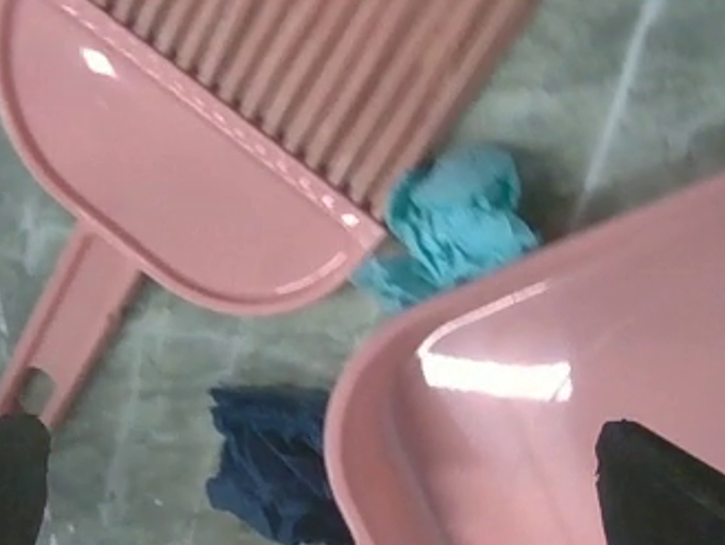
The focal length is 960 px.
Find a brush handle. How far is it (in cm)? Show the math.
Location: (91, 287)
Endpoints: (31, 313), (102, 349)
Apparent size = sqrt((102 - 31)**2 + (349 - 313)**2) = 80 px
Physical size ~ 2.4 cm
Depth = focal length * physical size / apparent size = 960 * 2.4 / 80 = 28.8 cm
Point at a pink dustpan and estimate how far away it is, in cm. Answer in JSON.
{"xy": [682, 323], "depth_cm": 22.2}
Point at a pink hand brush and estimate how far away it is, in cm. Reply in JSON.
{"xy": [241, 67], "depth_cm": 23.1}
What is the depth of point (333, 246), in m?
0.242
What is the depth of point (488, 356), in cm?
24.1
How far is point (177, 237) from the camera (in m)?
0.255
